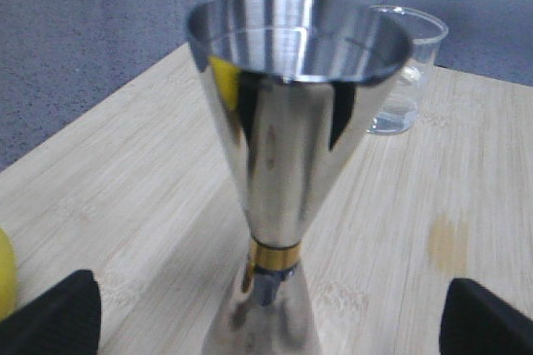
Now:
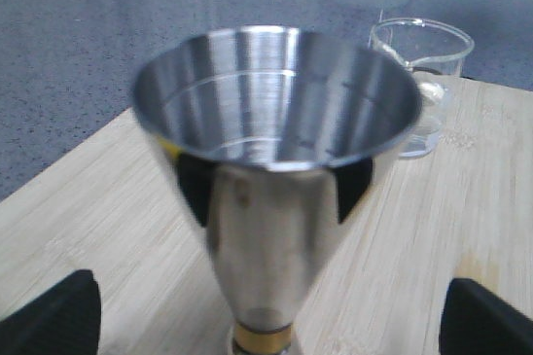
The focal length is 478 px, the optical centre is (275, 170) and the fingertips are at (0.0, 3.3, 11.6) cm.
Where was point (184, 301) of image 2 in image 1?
[191, 250]
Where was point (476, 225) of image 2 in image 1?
[448, 191]
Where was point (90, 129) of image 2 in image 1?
[88, 104]
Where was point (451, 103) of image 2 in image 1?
[426, 87]
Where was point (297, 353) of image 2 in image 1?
[301, 276]
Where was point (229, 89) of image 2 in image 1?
[257, 41]
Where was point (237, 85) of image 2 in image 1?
[263, 38]
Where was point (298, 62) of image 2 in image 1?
[311, 21]
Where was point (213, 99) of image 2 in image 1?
[245, 48]
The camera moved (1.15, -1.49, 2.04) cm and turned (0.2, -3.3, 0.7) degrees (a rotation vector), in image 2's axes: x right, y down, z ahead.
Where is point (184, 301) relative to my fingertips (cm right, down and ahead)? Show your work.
In image 1: (191, 250)
Lens distortion: small
Corrected for the turn = (191, 250) rotated by (-0.2, 3.3, -0.7) degrees = (220, 252)
Parallax in y = 252 - 301 = -49 px
Pixels from centre = 252 - 170 = 82 px
Depth = (focal length * move down - pixels from centre * move ahead) / parallax = (478 * (-1.49) - 82 * 2.04) / (-49) = (-712.22 - 167.28) / (-49) = -879.5 / (-49) = 17.9 cm
Right of the camera = (x - centre x) * depth / focal length = (184 - 275) * 17.9 / 478 = -3.4 cm
Down from the camera = (y - centre y) * depth / focal length = (301 - 170) * 17.9 / 478 = 4.9 cm
From the fingertips = (right, down, depth) - fingertips = (-3.4, 4.9, 17.9) - (0.0, 3.3, 11.6) = (-3.4, 1.6, 6.3) cm
Would the fingertips close on that exact spot? no
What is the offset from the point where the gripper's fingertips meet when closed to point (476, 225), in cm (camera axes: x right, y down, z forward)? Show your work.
In image 1: (448, 191)
Lens distortion: small
Corrected for the turn = (448, 191) rotated by (-0.2, 3.3, -0.7) degrees = (480, 191)
Parallax in y = 191 - 225 = -34 px
Pixels from centre = 191 - 170 = 21 px
Depth = (focal length * move down - pixels from centre * move ahead) / parallax = (478 * (-1.49) - 21 * 2.04) / (-34) = (-712.22 - 42.84) / (-34) = -755.06 / (-34) = 22.2 cm
Right of the camera = (x - centre x) * depth / focal length = (476 - 275) * 22.2 / 478 = 9.3 cm
Down from the camera = (y - centre y) * depth / focal length = (225 - 170) * 22.2 / 478 = 2.6 cm
From the fingertips = (right, down, depth) - fingertips = (9.3, 2.6, 22.2) - (0.0, 3.3, 11.6) = (9.3, -0.7, 10.6) cm
Would the fingertips close on that exact spot? no
